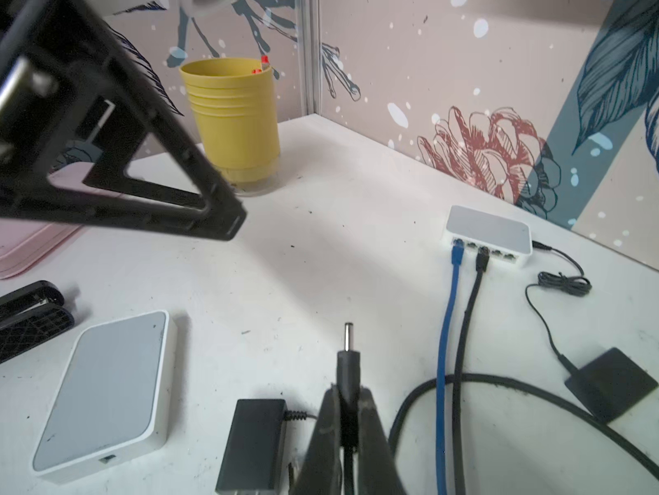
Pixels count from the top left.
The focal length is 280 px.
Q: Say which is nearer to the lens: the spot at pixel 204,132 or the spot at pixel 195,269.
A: That would be the spot at pixel 195,269.
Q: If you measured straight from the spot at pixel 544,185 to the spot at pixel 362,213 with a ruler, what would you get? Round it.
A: It's about 30 cm.
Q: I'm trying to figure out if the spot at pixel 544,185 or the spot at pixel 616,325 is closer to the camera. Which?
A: Pretty sure it's the spot at pixel 616,325.
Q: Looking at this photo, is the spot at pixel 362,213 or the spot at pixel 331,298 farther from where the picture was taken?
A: I think the spot at pixel 362,213.
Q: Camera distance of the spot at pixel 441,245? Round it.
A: It's roughly 36 cm from the lens.
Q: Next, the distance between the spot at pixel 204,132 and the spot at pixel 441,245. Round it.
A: Best guess: 35 cm.
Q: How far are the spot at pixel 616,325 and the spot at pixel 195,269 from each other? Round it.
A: They're about 46 cm apart.
